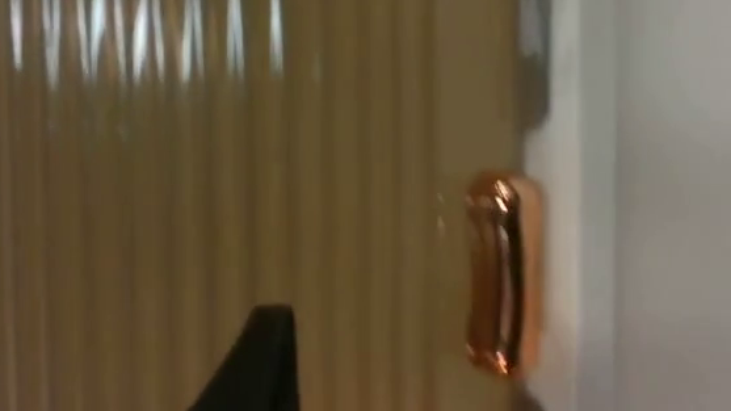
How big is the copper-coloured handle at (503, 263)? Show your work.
True size ≈ 4.9 cm
Edges: (503, 173), (505, 376)
Apparent size = sqrt((505 - 503)^2 + (376 - 173)^2) = 203 px
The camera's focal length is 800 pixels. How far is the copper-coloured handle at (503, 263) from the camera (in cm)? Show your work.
Depth = focal length * true size / apparent size = 800 * 4.9 / 203 = 19.3 cm
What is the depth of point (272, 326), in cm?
13.6
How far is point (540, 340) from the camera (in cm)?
19.3
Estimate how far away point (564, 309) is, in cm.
19.2
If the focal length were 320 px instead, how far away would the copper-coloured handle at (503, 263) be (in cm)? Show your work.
Depth = focal length * true size / apparent size = 320 * 4.9 / 203 = 7.7 cm
